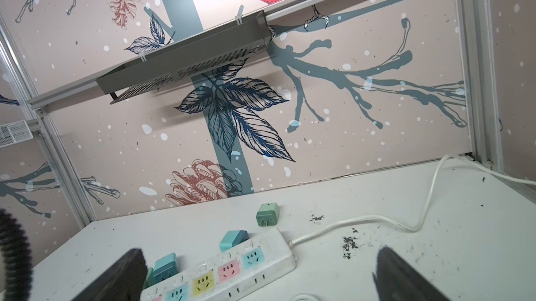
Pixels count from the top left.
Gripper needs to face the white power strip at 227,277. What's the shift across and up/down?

4.8 cm to the left; 27.5 cm down.

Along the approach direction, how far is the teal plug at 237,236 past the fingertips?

25.5 cm.

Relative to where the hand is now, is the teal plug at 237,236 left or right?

Left.

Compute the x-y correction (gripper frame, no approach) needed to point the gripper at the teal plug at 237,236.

4.2 cm to the left; 30.0 cm down.

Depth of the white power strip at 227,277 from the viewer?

36.4 cm.

